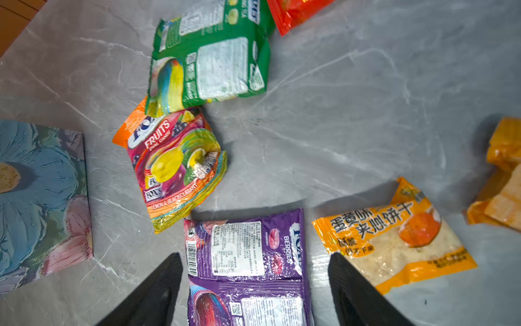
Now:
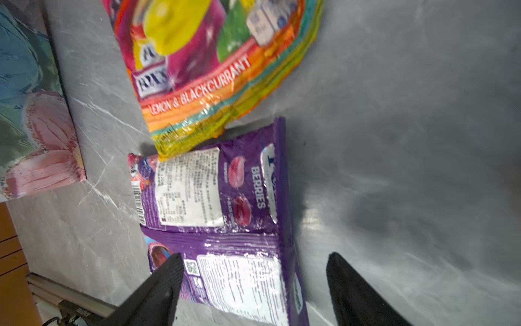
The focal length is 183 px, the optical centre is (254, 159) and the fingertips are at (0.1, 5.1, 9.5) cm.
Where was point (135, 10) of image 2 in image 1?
[146, 163]
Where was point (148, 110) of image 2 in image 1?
[150, 207]
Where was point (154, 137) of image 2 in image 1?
[153, 220]
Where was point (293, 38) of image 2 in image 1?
[214, 174]
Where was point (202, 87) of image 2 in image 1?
[177, 195]
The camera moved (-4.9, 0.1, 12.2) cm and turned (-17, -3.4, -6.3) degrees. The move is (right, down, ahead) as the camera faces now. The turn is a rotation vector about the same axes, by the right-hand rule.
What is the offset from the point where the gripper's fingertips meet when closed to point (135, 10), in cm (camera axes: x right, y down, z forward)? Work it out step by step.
Match in image 1: (146, 163)
Lens distortion: small, but non-square pixels can throw off triangulation
Estimated depth ≈ 10.5 cm
Right of the camera ≈ -6.9 cm
Down from the camera ≈ -8.0 cm
From the fingertips = (right, down, depth) − fingertips = (-6.9, -8.0, 10.5) − (0.1, 5.1, 9.5) = (-7.0, -13.1, 1.0) cm
Between the fingers? no
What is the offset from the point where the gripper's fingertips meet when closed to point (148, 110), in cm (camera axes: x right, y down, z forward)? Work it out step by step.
Match in image 1: (150, 207)
Lens distortion: small, but non-square pixels can throw off triangulation
Estimated depth ≈ 11.4 cm
Right of the camera ≈ -6.6 cm
Down from the camera ≈ -2.8 cm
From the fingertips = (right, down, depth) − fingertips = (-6.6, -2.8, 11.4) − (0.1, 5.1, 9.5) = (-6.7, -7.9, 1.9) cm
Between the fingers? no
